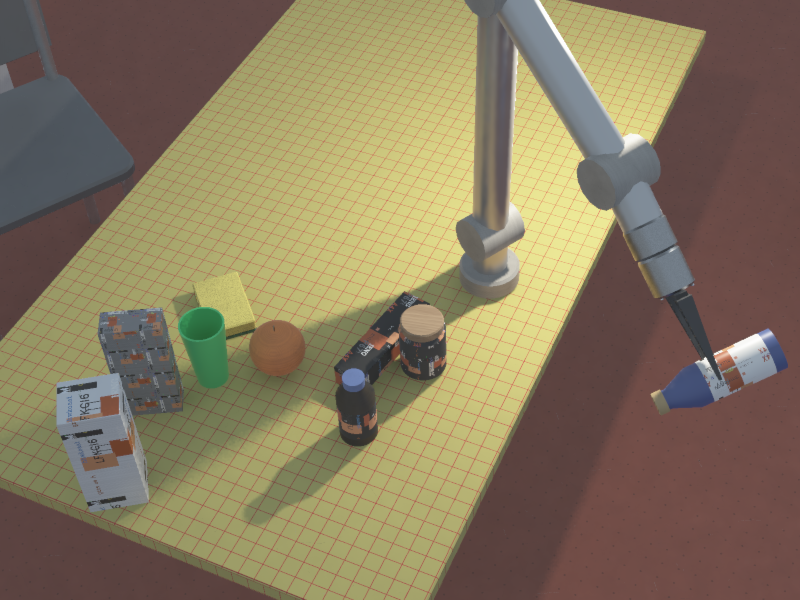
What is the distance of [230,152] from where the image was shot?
7.163 feet

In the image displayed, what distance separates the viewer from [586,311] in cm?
300.1

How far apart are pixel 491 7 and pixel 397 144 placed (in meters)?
0.665

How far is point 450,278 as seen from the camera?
1.961 m

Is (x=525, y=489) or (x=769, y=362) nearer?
(x=769, y=362)

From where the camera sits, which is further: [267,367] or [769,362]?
[267,367]

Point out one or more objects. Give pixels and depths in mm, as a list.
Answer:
- box (378, 342): 1828 mm

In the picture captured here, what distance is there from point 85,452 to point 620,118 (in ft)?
3.637

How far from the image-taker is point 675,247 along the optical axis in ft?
5.092

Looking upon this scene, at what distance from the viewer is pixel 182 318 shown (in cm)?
177.1

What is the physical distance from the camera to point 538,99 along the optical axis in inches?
88.52

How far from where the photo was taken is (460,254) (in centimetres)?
199.5

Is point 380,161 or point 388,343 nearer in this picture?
point 388,343

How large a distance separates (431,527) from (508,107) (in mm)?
562

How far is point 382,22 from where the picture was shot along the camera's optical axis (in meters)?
2.424

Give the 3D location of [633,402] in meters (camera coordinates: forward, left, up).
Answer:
(2.813, -0.517, -0.227)

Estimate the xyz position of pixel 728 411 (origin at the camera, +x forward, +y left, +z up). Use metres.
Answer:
(2.786, -0.721, -0.245)

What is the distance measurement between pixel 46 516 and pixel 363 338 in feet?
3.787
